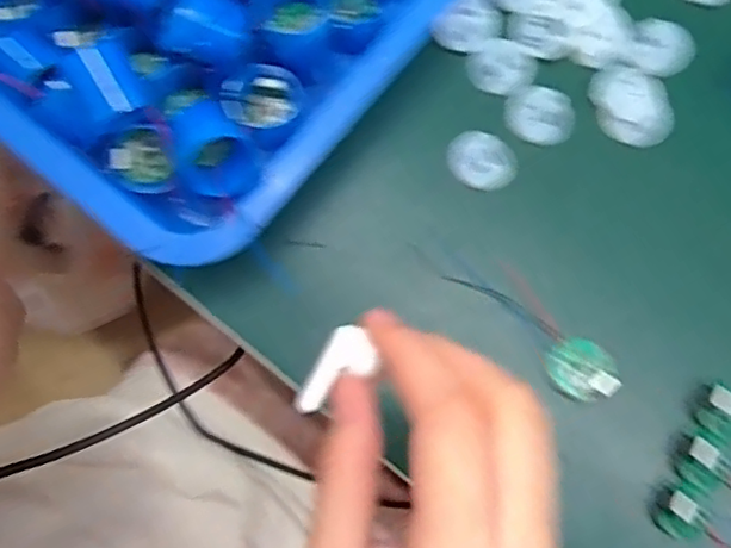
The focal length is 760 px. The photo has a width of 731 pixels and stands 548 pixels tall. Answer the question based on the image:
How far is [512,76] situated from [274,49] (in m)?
0.114

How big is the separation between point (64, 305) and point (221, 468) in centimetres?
56.0

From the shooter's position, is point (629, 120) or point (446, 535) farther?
point (629, 120)

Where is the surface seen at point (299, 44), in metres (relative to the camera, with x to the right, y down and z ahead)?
(-0.030, -0.105, 0.345)

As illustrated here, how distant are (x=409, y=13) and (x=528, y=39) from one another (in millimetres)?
62

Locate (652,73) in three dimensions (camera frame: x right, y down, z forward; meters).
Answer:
(0.137, -0.096, 0.356)

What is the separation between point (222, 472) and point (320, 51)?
294 mm

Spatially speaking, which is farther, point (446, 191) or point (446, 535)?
point (446, 191)

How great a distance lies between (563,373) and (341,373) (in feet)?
0.467

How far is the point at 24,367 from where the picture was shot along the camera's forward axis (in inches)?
39.47

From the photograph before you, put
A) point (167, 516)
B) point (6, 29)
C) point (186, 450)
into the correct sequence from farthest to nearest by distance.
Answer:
point (186, 450) → point (167, 516) → point (6, 29)

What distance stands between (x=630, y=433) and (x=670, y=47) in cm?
18.5

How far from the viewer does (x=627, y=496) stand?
32.3cm

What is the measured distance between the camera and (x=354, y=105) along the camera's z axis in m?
0.329

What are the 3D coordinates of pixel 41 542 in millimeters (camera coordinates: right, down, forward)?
(-169, 140, 400)

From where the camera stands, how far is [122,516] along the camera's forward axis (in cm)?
45.0

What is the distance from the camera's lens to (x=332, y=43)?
1.159 ft

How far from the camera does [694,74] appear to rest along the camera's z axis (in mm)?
356

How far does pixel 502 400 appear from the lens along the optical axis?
0.647ft

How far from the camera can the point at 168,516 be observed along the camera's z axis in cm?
46.3

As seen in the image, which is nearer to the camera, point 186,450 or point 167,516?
point 167,516

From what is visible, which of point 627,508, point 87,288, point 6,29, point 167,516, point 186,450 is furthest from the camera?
point 87,288

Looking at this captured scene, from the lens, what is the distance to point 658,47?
359mm
